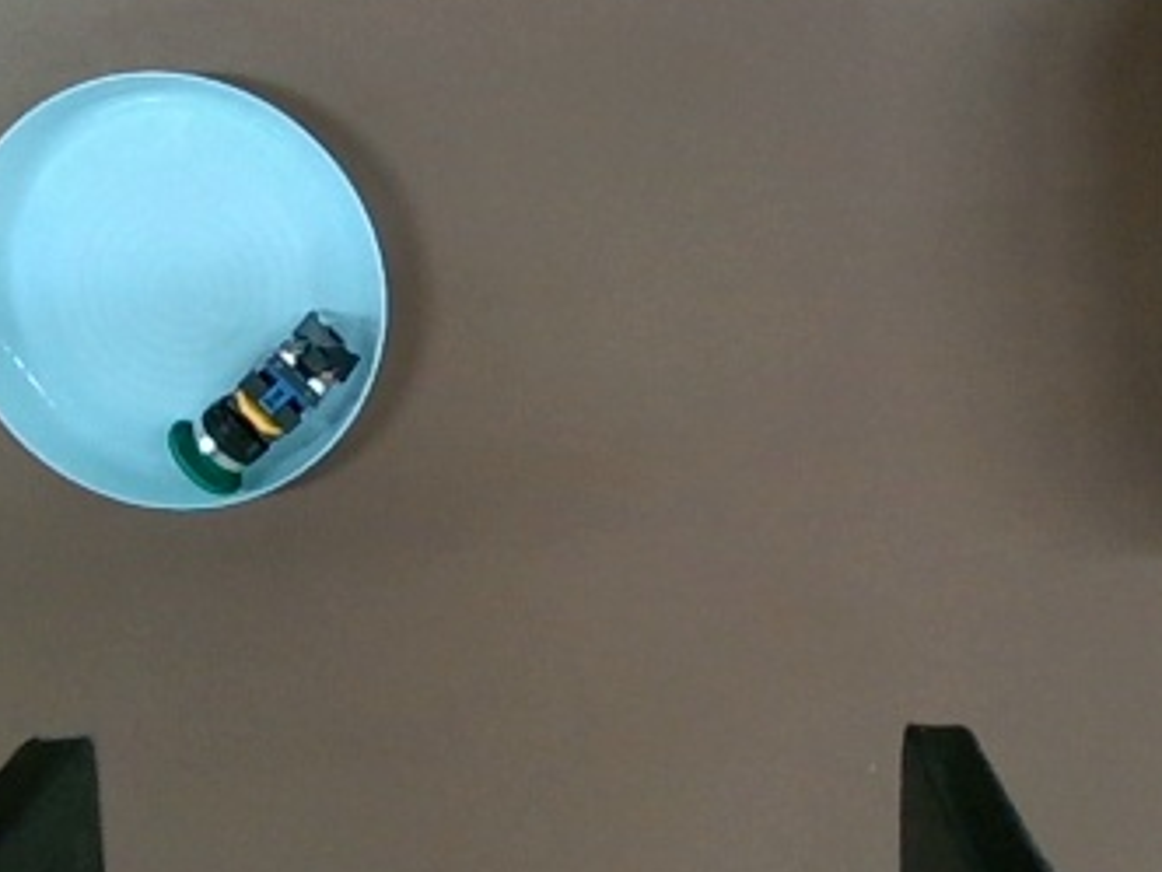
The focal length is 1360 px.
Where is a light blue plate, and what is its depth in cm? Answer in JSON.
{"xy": [152, 225], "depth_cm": 57.2}
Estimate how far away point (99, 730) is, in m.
0.616
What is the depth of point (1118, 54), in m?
0.537
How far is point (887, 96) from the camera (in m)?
0.545
